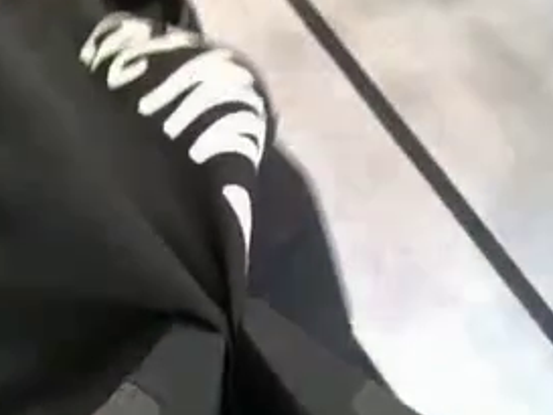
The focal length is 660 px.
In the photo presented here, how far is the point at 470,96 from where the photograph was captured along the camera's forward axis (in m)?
1.999

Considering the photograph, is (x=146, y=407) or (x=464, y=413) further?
(x=464, y=413)

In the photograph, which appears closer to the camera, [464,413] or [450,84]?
[464,413]

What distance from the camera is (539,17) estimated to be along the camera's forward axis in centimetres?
239.0

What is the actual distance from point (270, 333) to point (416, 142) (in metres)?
1.755

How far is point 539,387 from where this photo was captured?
1570 mm

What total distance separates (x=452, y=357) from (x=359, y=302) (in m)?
0.239

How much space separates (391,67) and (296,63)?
0.996 ft

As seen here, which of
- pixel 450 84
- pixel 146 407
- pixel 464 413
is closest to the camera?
pixel 146 407

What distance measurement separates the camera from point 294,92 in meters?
1.709

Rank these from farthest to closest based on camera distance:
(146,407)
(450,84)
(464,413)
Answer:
1. (450,84)
2. (464,413)
3. (146,407)

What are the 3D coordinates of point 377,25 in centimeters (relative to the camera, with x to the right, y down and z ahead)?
(28.4, -52.9, 198.7)

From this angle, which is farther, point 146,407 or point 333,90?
point 333,90

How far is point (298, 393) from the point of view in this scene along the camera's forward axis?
72mm

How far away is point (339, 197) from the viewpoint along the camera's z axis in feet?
5.228

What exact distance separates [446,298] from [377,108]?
539 mm

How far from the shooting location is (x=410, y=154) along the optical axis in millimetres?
1772

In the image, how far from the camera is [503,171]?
6.208ft

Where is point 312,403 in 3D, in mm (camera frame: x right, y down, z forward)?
(4, 21, 70)

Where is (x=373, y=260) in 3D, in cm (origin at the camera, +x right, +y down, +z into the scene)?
(21.3, 12.0, 154.3)

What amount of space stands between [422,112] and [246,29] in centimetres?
53.0

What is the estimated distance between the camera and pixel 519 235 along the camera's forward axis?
1.788 meters

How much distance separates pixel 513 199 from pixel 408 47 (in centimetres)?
52.4
